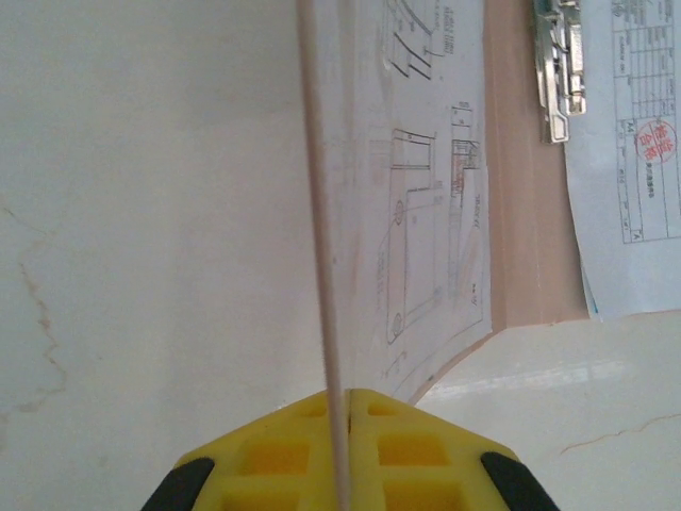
For this image, determine the depth of the point at x=493, y=373. Report lengths in mm. Roughly is fine. Answer in JSON.

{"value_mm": 253}

Is the point at x=204, y=37 nearer than 200 mm to the camera or not? Answer in JSON.

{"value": false}

Work out how far the point at x=30, y=126 is from the camera's viewpoint. Report lengths in mm. Roughly is fine. Answer in JSON.

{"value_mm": 253}

In three-dimensional space, how far apart are the point at x=238, y=174 and the point at x=30, y=126 (mm)? Roughly is fine. Answer in JSON.

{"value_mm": 133}

How far into the scene is the point at x=254, y=128, counting from the camera (mm)? Roughly is fine. Answer in JSON.

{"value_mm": 246}

What's the camera's distance to the point at x=559, y=162 (mm)? Roughly is fine. Answer in JSON.

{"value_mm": 240}

